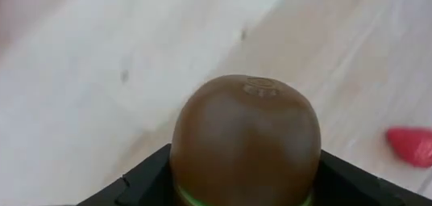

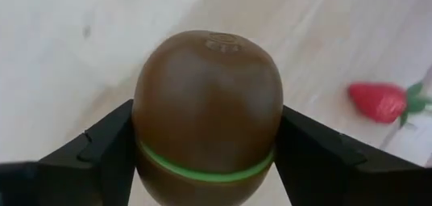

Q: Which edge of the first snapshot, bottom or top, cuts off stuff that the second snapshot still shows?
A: Bottom
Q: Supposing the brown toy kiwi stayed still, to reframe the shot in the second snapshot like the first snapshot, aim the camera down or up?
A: Up
